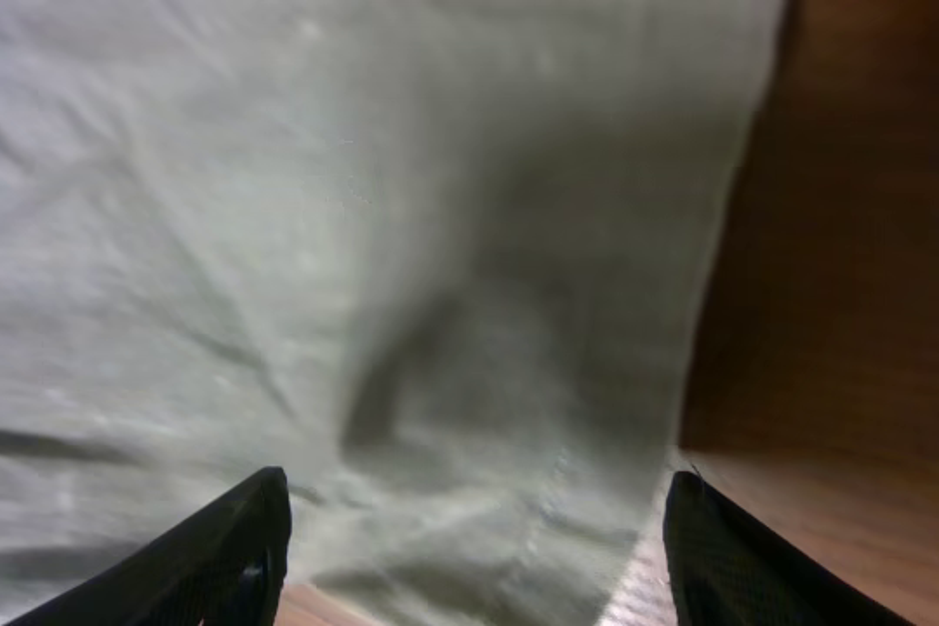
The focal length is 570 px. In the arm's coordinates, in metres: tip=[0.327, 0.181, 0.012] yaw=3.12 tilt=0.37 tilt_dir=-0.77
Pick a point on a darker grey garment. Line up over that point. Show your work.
Darker grey garment: pixel (322, 225)
Going straight down, the gripper lands at: (510, 458)
Gap right in the picture ≈ -0.042 m
Gap up in the picture ≈ 0.047 m
Picture right, in the arm's axes = (cos(yaw), sin(yaw)) = (cos(3.12), sin(3.12)) = (-1.000, 0.022)
Picture up, in the arm's axes = (-sin(yaw), cos(yaw)) = (-0.022, -1.000)
Move = gap right * picture right + gap up * picture up = -0.042 * (-1.000, 0.022) + 0.047 * (-0.022, -1.000) = (0.041, -0.048) m
Goal = tip + move = (0.327, 0.181) + (0.041, -0.048) = (0.368, 0.133) m
Distance to move = sqrt(0.041^2 + (-0.048)^2) = 0.063 m
Lined up already (within 0.02 m)? 0.063 >= 0.02, so no
